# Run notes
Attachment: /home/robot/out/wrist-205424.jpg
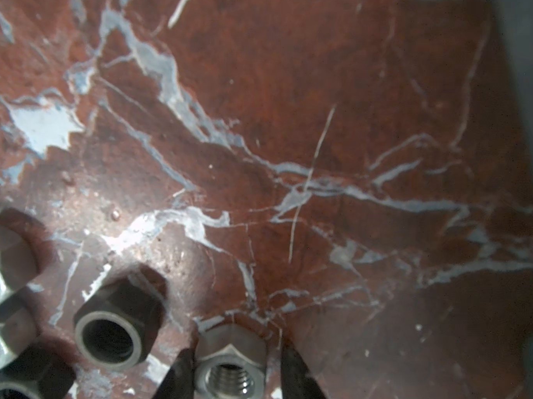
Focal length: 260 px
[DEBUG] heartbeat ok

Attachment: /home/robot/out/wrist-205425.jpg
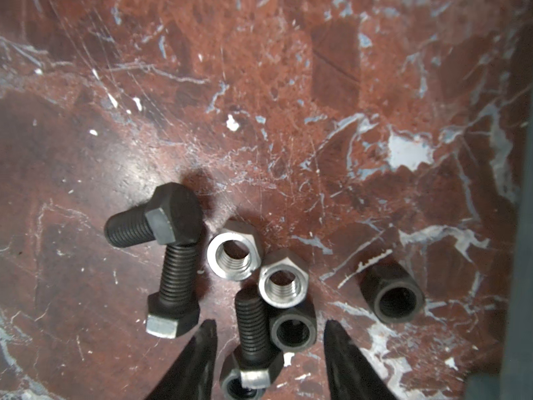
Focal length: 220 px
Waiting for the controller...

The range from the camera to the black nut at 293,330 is 119 millimeters.
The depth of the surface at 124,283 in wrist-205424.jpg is 83 millimeters.
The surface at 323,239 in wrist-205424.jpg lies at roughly 83 millimeters from the camera.
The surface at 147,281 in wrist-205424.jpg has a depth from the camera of 86 millimeters.
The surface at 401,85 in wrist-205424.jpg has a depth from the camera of 72 millimeters.
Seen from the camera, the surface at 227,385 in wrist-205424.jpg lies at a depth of 88 millimeters.
